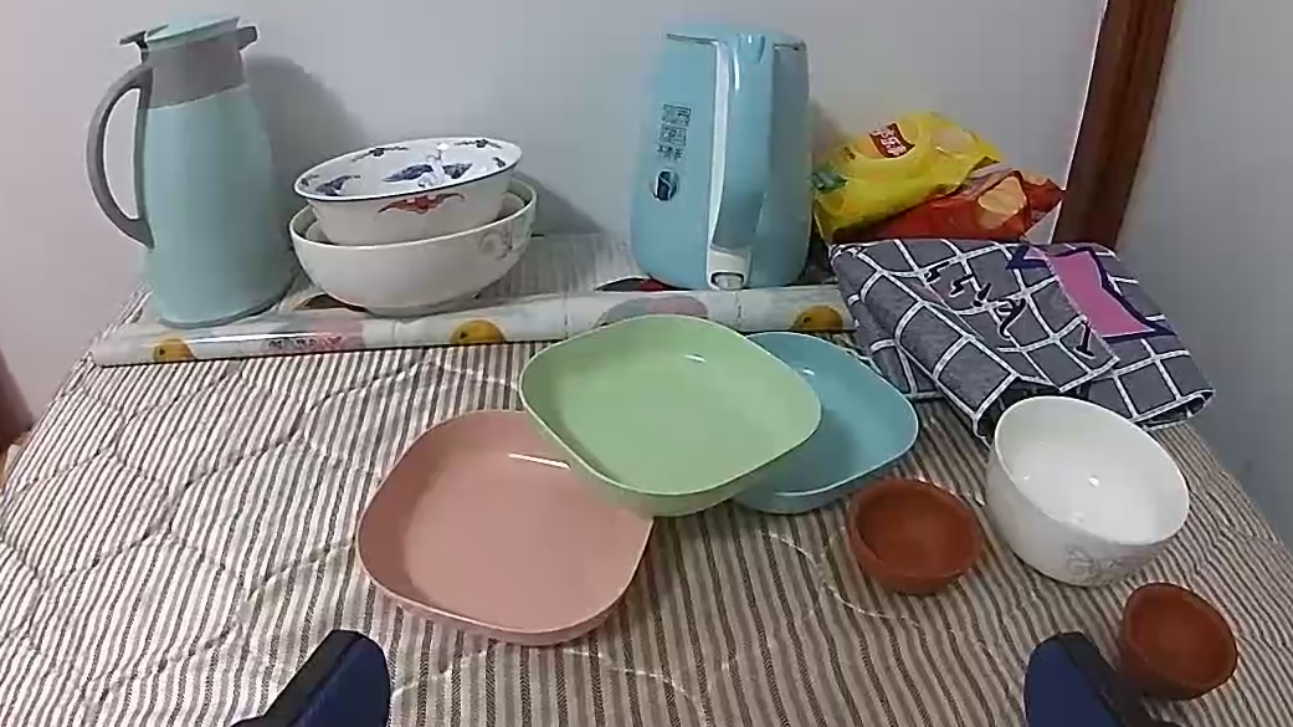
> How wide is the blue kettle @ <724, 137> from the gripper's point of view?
5.1 in.
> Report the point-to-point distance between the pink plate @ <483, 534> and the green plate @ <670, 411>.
4.9 in.
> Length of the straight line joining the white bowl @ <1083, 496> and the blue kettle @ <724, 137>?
13.2 in.
